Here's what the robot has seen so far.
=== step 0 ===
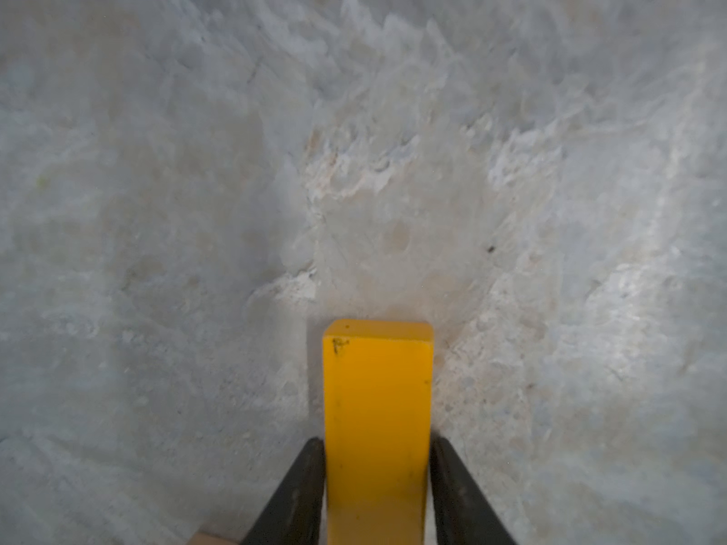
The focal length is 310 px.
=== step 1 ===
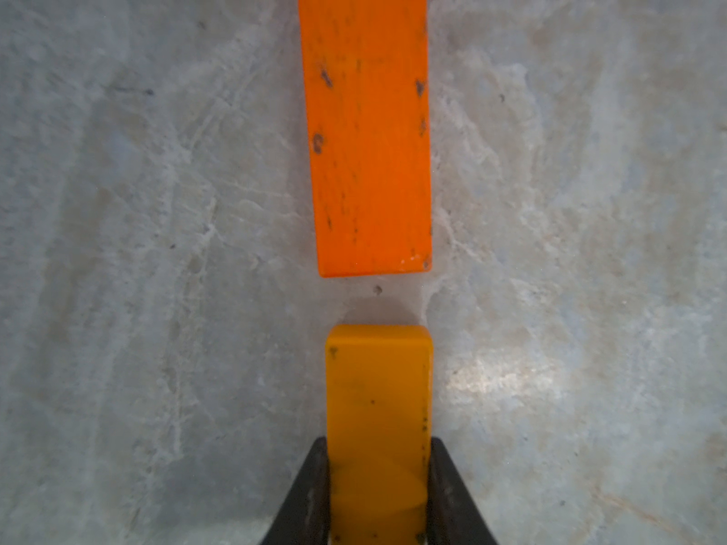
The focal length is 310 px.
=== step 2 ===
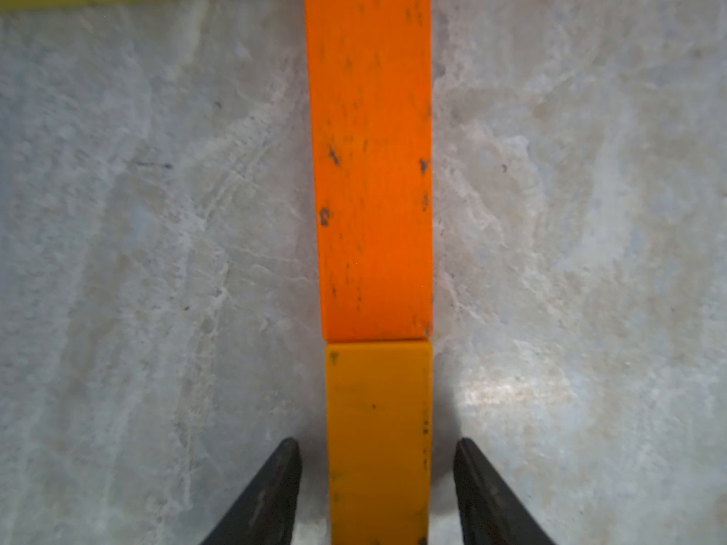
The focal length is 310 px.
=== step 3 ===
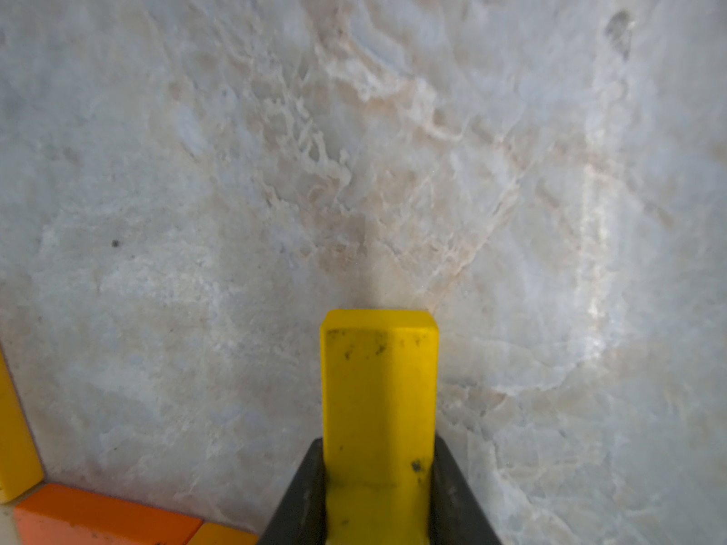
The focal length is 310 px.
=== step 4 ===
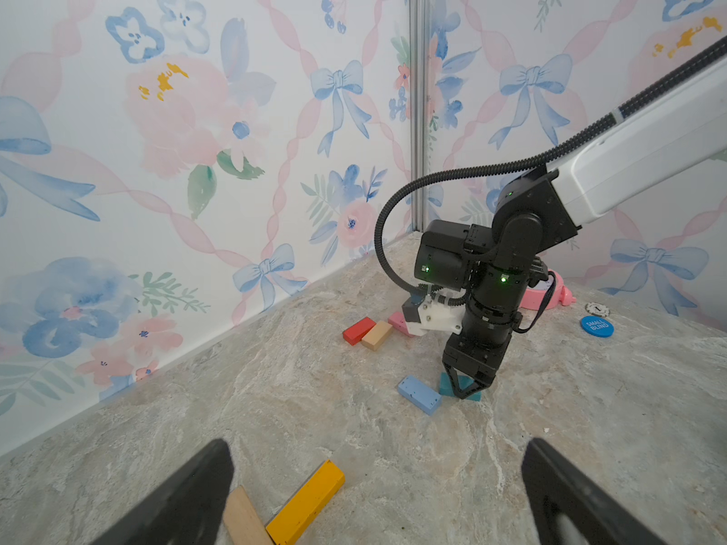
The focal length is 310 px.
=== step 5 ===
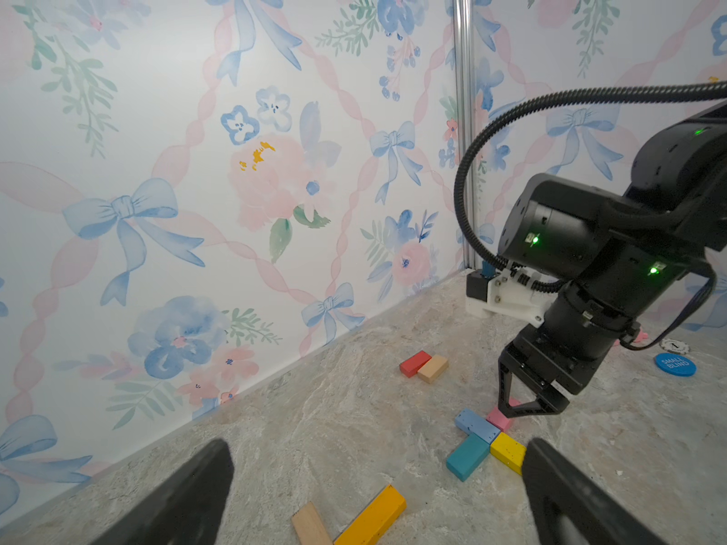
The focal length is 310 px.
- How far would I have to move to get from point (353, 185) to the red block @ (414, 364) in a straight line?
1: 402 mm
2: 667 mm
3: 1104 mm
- 1
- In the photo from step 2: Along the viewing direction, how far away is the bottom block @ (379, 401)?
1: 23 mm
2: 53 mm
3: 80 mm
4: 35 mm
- 3
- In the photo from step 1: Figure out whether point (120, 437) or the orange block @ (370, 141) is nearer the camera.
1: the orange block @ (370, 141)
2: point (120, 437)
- 1
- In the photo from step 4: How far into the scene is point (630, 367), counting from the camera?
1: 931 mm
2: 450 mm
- 2
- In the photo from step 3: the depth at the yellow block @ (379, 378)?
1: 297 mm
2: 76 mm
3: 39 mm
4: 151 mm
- 2
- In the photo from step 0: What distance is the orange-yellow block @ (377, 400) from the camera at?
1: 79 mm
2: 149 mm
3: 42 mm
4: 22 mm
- 1
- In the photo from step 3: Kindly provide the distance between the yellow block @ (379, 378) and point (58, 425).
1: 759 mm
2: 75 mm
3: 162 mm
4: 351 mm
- 3
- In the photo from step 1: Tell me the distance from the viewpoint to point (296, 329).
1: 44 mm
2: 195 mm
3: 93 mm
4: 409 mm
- 3
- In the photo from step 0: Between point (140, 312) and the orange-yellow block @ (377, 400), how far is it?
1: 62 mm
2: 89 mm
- 2
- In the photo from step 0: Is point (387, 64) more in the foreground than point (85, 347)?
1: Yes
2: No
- 1
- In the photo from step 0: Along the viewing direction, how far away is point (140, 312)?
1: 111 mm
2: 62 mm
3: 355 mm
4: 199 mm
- 1
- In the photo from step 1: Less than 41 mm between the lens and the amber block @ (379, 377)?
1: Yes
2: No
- 2
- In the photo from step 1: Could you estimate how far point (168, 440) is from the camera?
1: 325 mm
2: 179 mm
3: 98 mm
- 3
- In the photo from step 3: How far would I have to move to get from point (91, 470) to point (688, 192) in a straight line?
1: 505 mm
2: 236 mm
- 2
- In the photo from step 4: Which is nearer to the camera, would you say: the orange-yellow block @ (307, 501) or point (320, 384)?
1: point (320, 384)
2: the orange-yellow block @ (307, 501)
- 2
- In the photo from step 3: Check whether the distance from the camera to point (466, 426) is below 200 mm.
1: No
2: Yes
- 2
